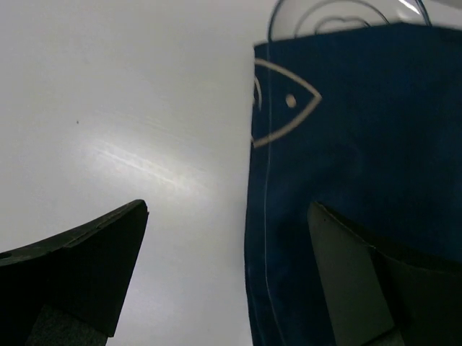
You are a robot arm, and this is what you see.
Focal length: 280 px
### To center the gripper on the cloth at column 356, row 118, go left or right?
right

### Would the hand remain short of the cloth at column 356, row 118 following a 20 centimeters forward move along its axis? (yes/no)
No

